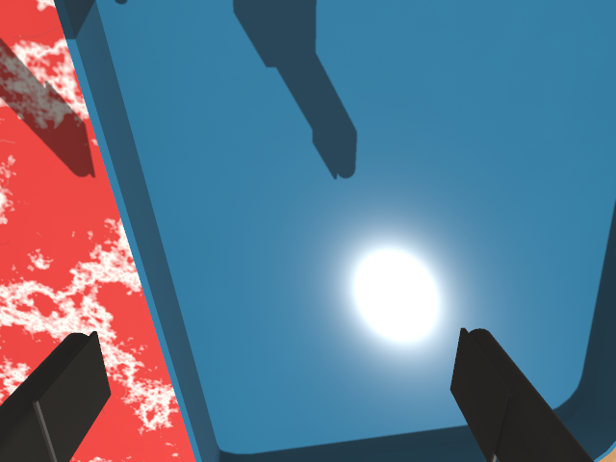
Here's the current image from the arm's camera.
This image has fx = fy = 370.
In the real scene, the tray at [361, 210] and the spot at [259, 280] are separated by 0.058 m, point to point.
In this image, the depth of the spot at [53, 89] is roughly 0.144 m.
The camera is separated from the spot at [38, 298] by 0.175 m.
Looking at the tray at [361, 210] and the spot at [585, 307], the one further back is the spot at [585, 307].
